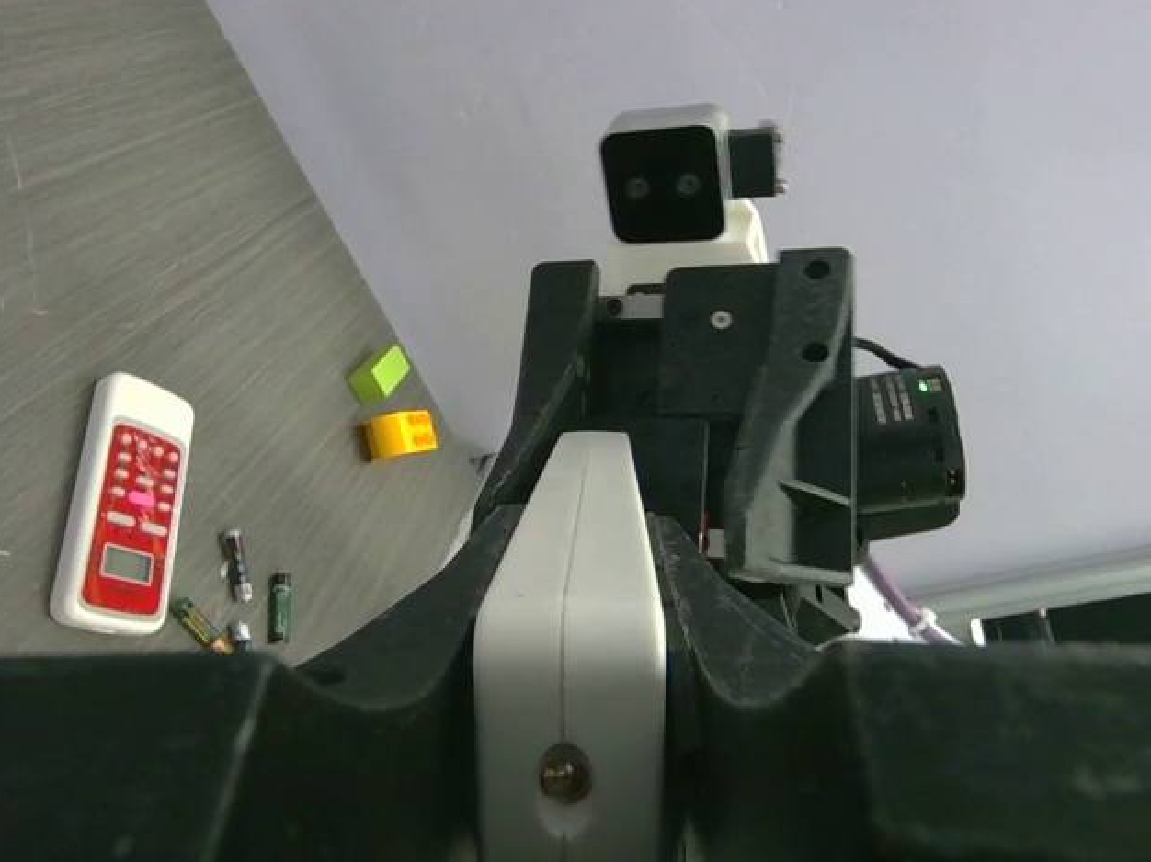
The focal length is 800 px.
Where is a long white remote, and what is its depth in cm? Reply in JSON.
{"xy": [124, 521], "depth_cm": 39.7}
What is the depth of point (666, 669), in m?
0.080
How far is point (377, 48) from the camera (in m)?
0.605
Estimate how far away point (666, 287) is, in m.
0.264
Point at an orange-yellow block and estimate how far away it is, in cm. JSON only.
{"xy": [399, 434], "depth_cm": 61.1}
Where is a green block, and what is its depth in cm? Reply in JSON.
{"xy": [377, 375], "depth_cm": 62.4}
